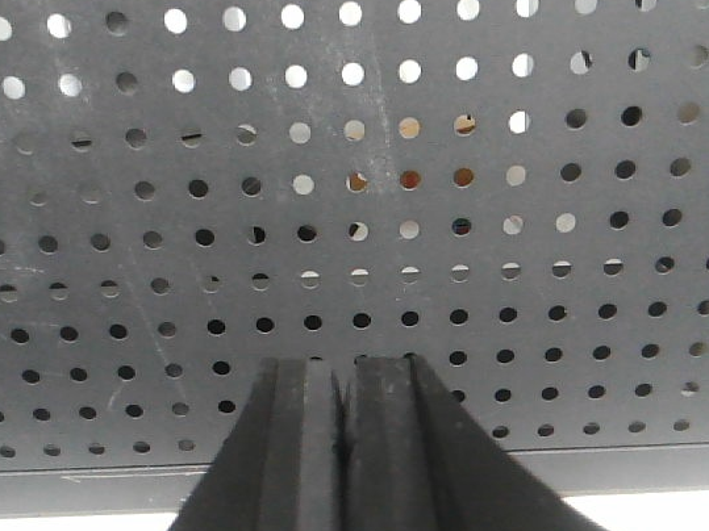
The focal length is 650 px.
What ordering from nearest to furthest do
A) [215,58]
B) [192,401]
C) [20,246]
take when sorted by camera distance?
[215,58]
[20,246]
[192,401]

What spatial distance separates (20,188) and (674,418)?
0.747 feet

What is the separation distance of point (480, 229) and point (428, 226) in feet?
0.053

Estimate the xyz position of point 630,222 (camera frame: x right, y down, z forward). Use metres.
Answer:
(0.084, -0.013, 0.201)

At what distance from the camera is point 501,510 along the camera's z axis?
0.227ft

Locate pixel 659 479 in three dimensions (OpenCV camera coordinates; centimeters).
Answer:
(11.0, 7.7, 24.4)

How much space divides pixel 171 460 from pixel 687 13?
216 mm

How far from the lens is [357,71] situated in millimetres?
180

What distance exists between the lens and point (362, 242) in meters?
0.201

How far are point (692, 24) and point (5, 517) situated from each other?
0.908 ft

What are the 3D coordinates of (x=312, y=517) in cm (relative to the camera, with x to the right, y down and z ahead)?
(-0.5, 2.8, 7.5)

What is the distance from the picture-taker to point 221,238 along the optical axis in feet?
0.655

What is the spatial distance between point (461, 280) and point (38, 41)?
0.141 meters

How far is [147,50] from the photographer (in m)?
0.177

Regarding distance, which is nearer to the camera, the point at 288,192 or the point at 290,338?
the point at 288,192

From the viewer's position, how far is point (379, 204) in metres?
0.196

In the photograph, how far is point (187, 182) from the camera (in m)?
0.192

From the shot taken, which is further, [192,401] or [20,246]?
[192,401]

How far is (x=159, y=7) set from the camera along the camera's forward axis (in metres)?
0.173

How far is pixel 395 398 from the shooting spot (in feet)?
0.320

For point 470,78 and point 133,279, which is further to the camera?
point 133,279

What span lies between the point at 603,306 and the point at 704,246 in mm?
35

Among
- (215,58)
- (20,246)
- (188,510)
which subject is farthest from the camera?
(20,246)
